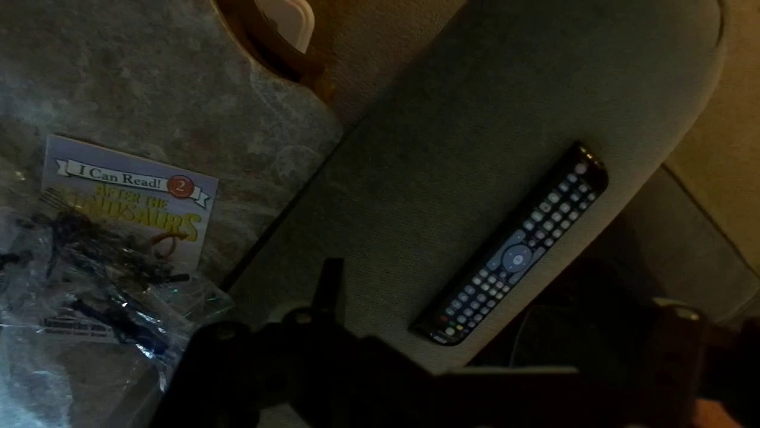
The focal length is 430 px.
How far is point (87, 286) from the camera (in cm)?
43.0
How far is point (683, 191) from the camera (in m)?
0.725
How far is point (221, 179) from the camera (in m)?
0.463
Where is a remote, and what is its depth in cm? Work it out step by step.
Location: (512, 253)
Endpoints: (432, 339), (597, 158)
Span in pixels = sqrt((597 - 432)^2 + (339 - 158)^2) = 245 px
True span: about 20.2 cm
Depth = focal length * true span / span in pixels = 430 * 20.2 / 245 = 35.5 cm
